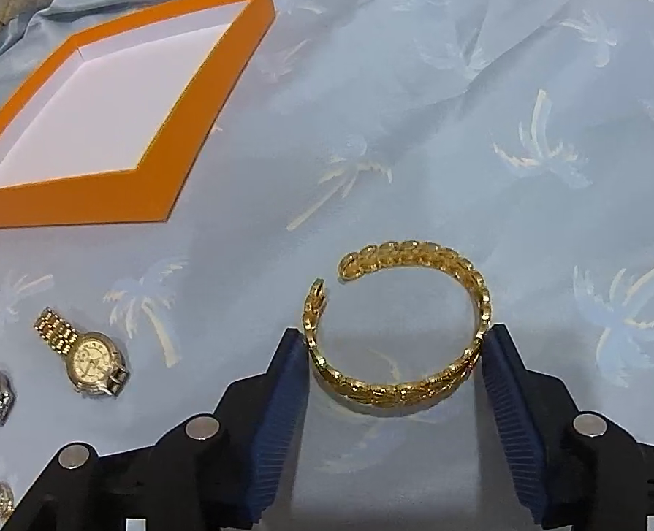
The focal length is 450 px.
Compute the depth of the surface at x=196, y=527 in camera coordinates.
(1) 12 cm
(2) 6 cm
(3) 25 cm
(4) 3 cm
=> 2
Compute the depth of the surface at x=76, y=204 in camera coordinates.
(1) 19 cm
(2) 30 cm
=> 1
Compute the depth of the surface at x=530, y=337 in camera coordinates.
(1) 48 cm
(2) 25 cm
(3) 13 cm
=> 3
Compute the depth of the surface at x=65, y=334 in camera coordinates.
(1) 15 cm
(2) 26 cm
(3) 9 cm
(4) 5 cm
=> 1
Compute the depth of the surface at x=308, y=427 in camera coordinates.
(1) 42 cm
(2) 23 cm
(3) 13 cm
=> 3
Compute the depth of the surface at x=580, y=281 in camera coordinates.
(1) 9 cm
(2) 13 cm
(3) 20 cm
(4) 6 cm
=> 2
